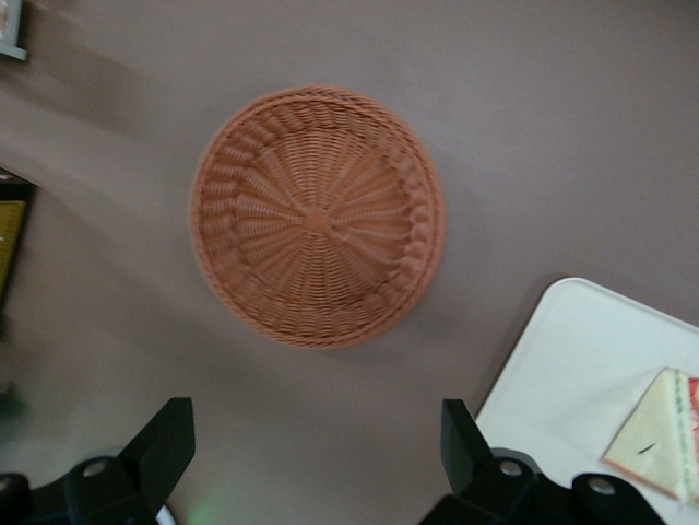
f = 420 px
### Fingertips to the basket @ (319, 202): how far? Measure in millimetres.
375 mm

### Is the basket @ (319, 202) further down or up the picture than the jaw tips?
up

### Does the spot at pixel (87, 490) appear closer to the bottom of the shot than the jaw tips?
yes

